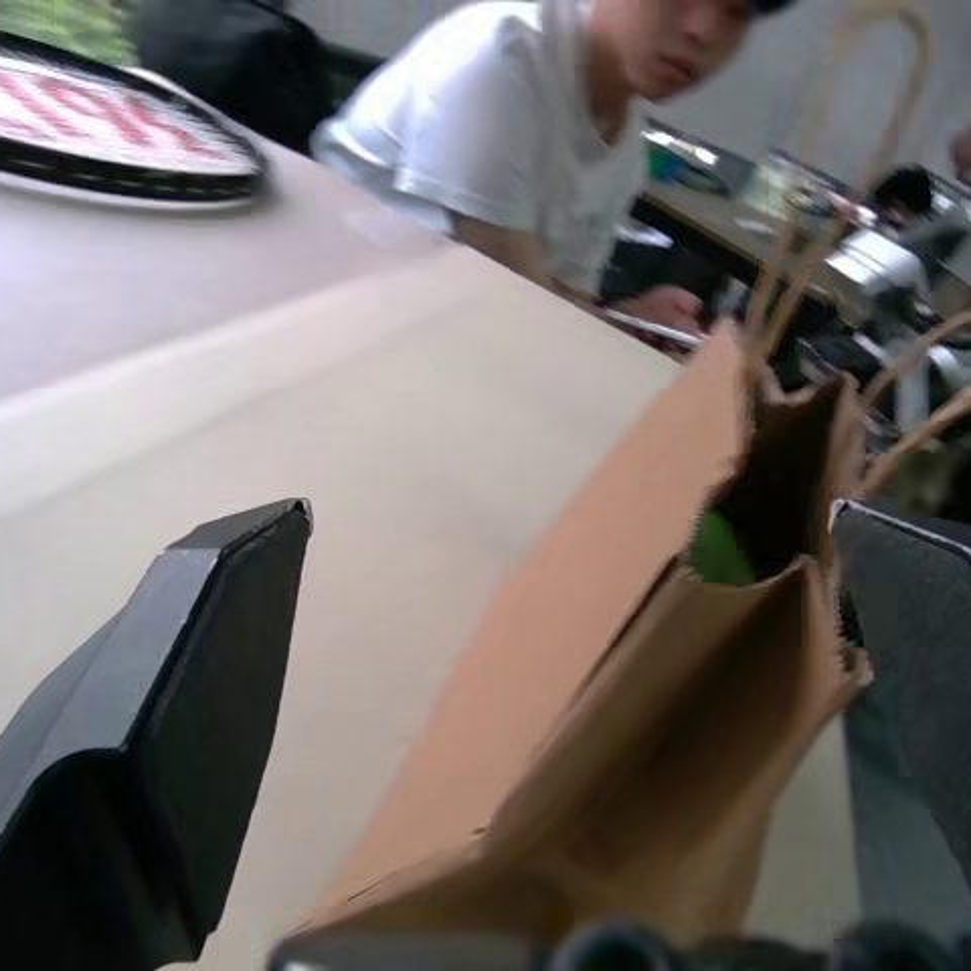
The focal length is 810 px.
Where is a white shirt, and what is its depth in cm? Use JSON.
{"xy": [472, 126], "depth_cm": 86.1}
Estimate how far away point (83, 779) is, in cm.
6.0
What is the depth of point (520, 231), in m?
0.912
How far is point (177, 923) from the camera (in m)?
0.071
